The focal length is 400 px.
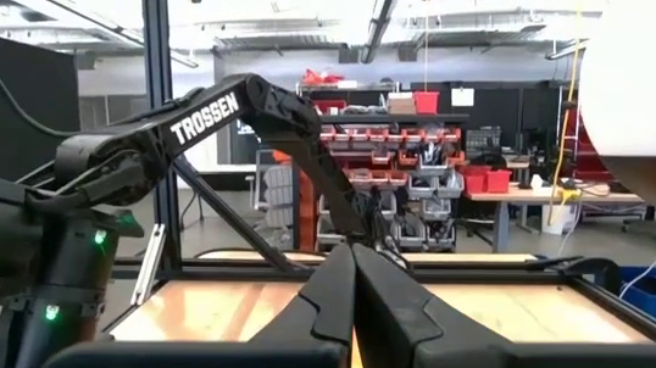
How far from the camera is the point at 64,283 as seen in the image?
0.887 ft

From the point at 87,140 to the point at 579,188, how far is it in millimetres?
2700

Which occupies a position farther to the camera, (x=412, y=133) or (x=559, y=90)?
(x=559, y=90)

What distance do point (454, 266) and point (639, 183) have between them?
1.720ft

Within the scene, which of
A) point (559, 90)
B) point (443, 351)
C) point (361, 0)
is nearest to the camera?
point (443, 351)

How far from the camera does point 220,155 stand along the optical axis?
4.39 metres

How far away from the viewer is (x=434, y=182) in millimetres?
2228

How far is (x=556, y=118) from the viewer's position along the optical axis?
3.95 meters

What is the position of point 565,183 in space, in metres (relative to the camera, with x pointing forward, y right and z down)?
(2.492, 1.471, -0.002)

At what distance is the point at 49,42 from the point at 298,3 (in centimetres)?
300.2

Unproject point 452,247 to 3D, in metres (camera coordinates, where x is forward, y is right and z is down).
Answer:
(2.326, 0.729, 0.376)

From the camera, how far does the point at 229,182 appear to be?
4.00m

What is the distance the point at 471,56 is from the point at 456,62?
173 mm

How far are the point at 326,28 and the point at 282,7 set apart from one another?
546mm

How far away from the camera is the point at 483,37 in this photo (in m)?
4.55

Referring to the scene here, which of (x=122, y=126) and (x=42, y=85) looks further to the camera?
(x=42, y=85)

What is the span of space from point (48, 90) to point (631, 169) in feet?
10.08

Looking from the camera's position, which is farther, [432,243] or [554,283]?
[432,243]

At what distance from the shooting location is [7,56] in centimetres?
224.4

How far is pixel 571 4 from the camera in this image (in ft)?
13.78

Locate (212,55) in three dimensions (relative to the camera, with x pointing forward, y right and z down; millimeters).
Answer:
(4701, -1392, -1548)

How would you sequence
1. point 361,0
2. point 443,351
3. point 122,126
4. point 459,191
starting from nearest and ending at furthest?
point 443,351, point 122,126, point 459,191, point 361,0

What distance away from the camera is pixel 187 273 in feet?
2.36
